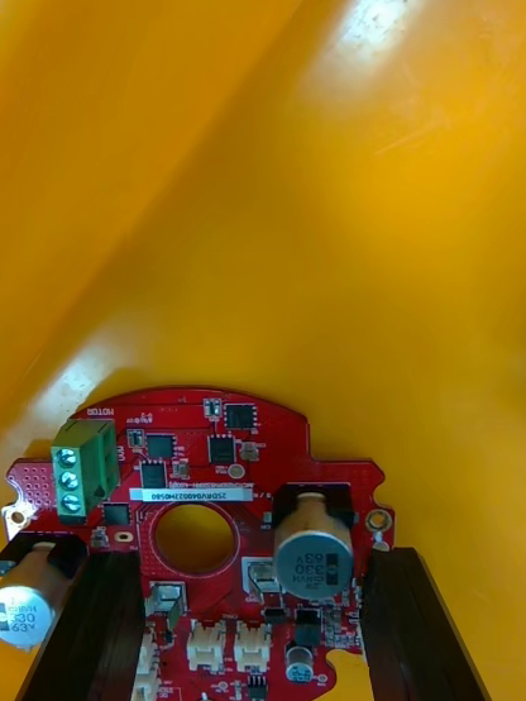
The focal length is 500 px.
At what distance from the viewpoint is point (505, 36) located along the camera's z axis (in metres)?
0.08

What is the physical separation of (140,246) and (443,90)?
0.06 meters

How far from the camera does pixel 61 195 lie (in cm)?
9.4

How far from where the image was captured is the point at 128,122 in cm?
8.8

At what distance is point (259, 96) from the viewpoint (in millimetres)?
85

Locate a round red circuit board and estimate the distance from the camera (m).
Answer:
(205, 533), 0.121 m

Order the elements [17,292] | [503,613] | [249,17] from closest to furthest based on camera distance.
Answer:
[249,17]
[17,292]
[503,613]

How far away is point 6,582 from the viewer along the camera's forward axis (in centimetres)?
10.5

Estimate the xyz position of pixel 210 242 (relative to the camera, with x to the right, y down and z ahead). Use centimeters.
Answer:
(-1.0, -2.1, 9.7)

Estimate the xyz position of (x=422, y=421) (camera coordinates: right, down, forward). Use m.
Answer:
(0.035, 0.016, 0.110)

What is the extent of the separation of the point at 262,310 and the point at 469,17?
0.06 m

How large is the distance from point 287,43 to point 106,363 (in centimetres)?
7.2

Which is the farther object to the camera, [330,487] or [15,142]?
[330,487]

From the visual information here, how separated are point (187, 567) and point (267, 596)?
0.066 feet

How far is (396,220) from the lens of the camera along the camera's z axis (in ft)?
0.30

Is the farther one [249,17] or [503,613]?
[503,613]

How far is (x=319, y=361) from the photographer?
105mm

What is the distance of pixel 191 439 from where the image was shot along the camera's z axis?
0.11 meters
